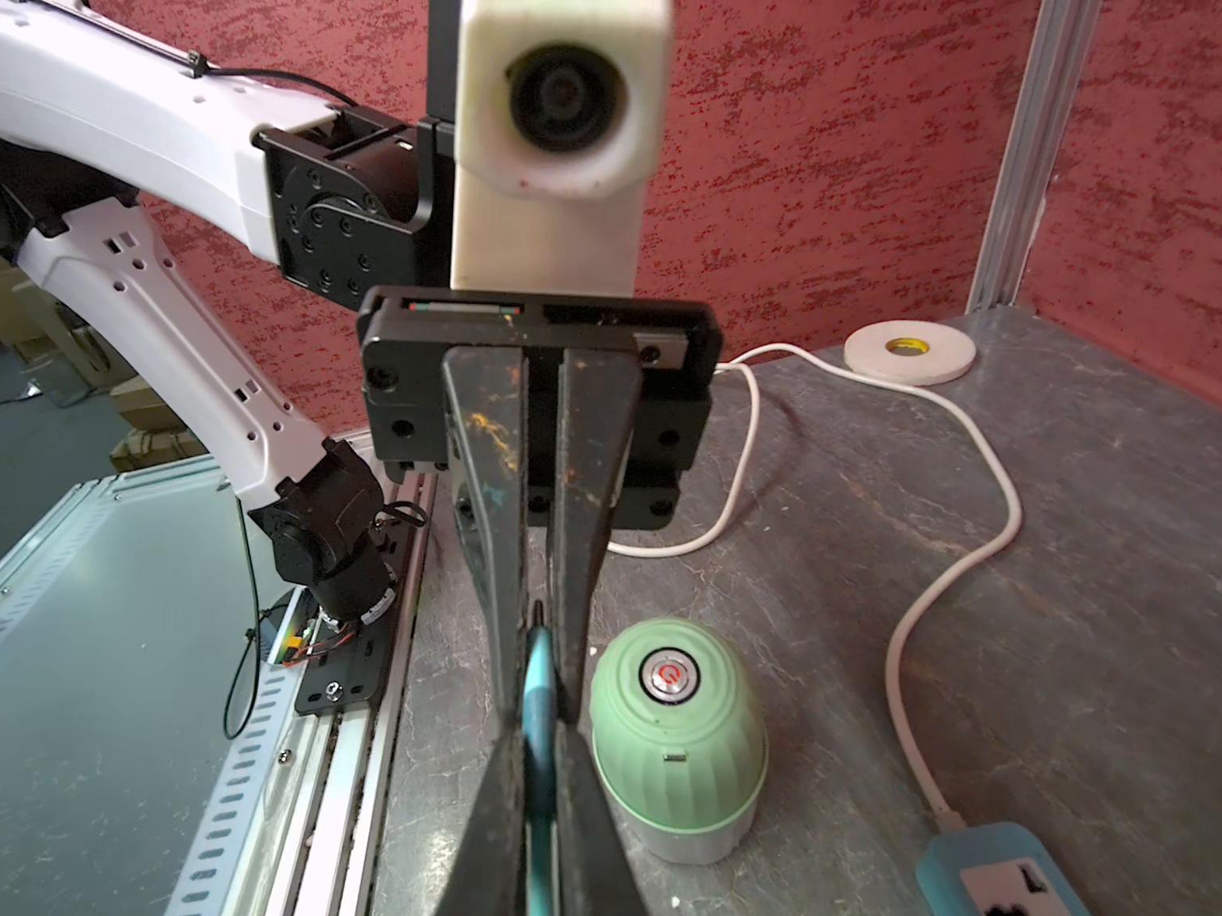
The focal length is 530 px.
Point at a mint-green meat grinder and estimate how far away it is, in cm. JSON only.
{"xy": [677, 740], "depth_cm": 23.5}
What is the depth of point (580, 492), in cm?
11.7
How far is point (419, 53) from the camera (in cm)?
52.0
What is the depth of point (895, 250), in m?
0.657
